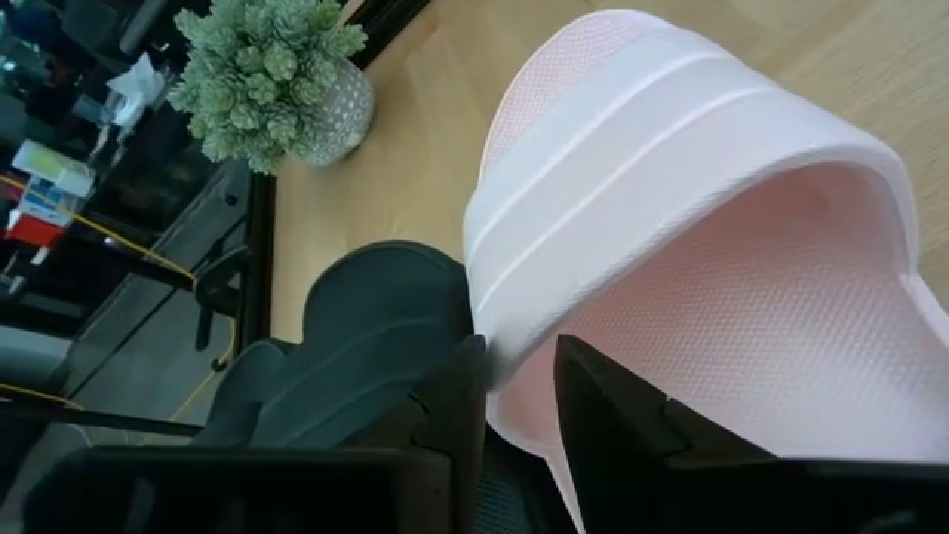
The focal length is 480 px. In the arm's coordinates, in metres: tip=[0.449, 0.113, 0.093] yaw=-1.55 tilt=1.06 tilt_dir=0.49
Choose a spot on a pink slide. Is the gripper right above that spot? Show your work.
Pink slide: pixel (713, 175)
Where the gripper would land: (523, 355)
Error right in the picture ≈ 0.049 m
Error up in the picture ≈ 0.018 m
Picture right, in the arm's axes = (cos(yaw), sin(yaw)) = (cos(-1.55), sin(-1.55)) = (0.021, -1.000)
Picture up, in the arm's axes = (-sin(yaw), cos(yaw)) = (1.000, 0.021)
Move = error right · picture right + error up · picture up = 0.049 · (0.021, -1.000) + 0.018 · (1.000, 0.021) = (0.019, -0.049) m
Target = tip + move = (0.449, 0.113) + (0.019, -0.049) = (0.468, 0.064) m
Length of the move = √(0.019² + (-0.049)²) = 0.053 m
Lined up (within 0.02 m)? 0.053 ≥ 0.02, so no
